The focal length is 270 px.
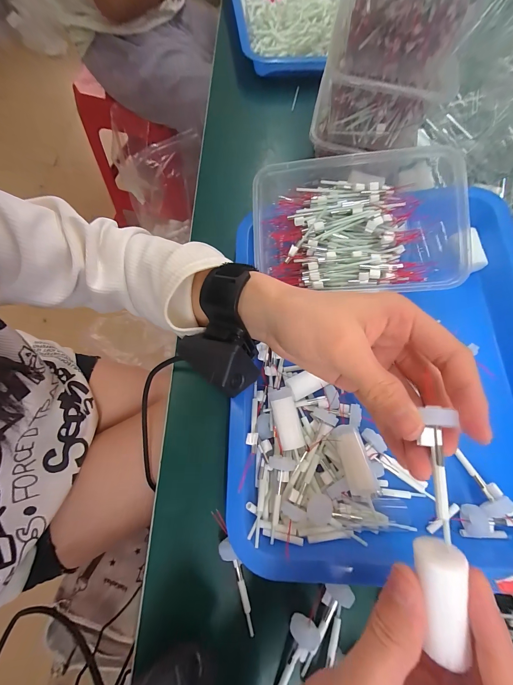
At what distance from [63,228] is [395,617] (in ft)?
1.070

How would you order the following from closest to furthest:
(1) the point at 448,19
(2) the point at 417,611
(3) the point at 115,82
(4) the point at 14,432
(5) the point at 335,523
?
1. (2) the point at 417,611
2. (5) the point at 335,523
3. (1) the point at 448,19
4. (4) the point at 14,432
5. (3) the point at 115,82

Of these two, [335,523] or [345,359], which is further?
[335,523]

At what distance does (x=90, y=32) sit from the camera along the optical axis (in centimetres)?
61.6

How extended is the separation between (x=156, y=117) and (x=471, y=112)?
29.72 inches

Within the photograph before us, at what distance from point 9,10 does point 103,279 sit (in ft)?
7.528

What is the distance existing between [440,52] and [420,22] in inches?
1.39

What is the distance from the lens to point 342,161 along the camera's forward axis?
0.232 meters

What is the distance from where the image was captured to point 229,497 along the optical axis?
0.206 meters

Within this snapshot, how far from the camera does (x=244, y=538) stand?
0.194 meters

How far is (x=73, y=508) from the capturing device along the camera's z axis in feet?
1.022

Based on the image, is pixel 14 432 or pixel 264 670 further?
pixel 14 432

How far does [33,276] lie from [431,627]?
0.321 meters

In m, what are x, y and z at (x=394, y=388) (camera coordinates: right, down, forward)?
(0.070, 0.023, 0.138)

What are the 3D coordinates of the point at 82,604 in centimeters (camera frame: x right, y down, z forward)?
(-38.2, 57.2, 59.7)

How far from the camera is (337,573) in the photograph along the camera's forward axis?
0.183 metres

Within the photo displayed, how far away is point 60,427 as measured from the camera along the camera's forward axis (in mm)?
350

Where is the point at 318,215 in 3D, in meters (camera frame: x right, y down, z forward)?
(0.055, -0.114, 0.245)

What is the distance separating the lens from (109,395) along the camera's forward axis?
16.15 inches

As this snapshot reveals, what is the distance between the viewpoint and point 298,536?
0.665ft

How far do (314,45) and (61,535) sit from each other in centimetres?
78.9

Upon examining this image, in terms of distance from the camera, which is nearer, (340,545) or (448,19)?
(340,545)

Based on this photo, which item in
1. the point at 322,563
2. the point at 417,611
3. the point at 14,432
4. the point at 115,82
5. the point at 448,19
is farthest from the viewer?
the point at 115,82
